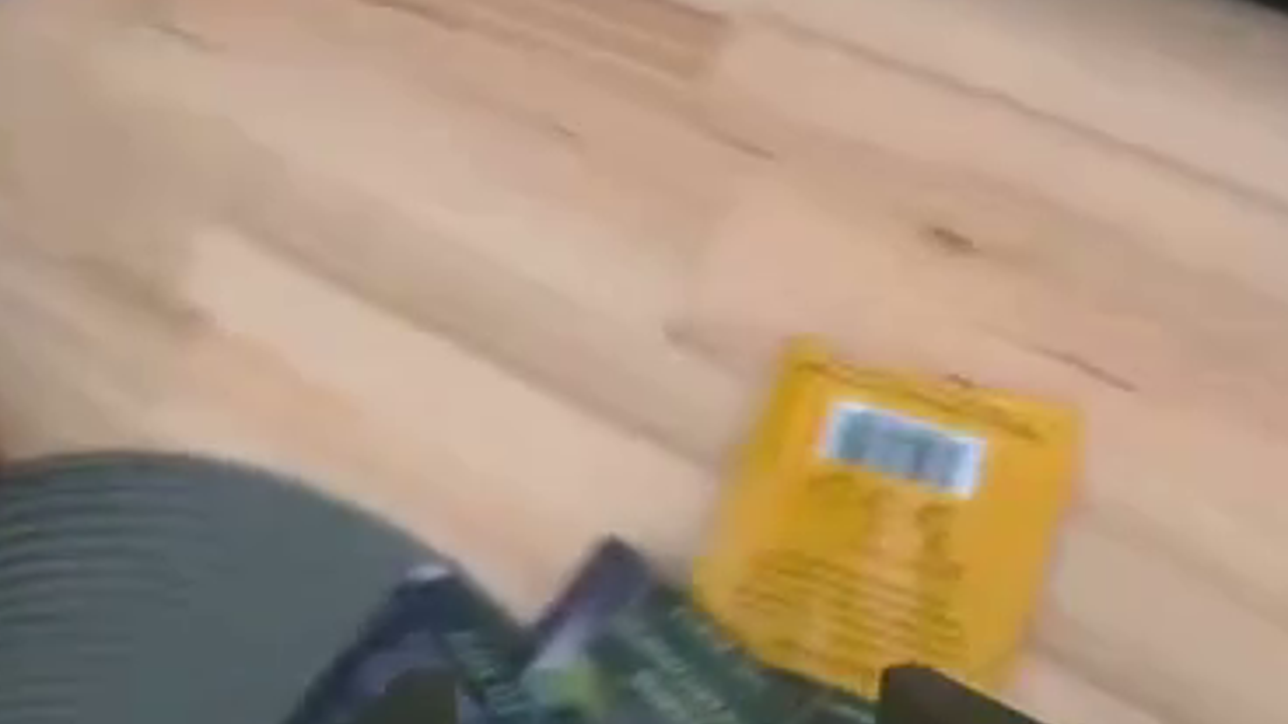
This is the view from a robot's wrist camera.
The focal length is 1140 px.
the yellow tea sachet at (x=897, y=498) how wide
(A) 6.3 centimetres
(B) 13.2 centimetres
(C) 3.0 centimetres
(A)

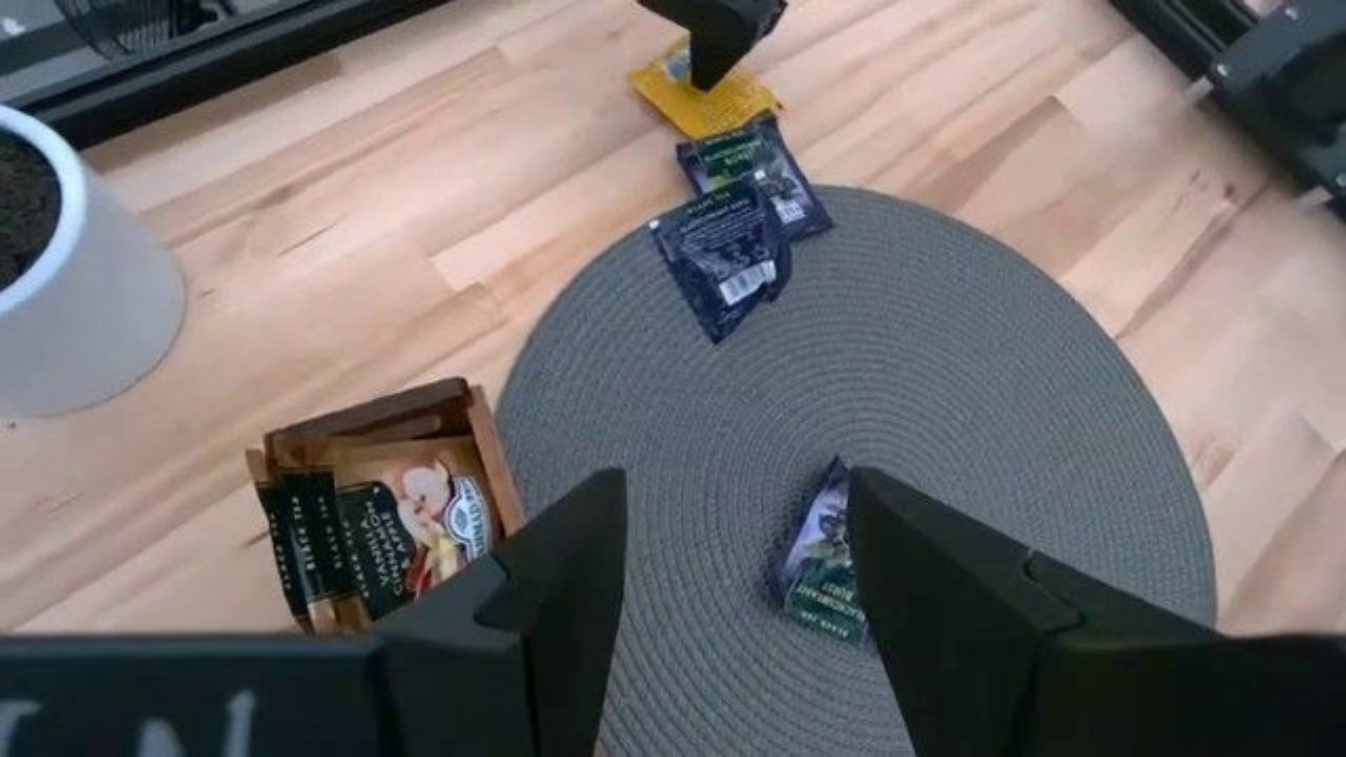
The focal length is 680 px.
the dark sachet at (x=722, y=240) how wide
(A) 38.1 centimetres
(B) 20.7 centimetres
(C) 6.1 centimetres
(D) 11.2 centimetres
(C)

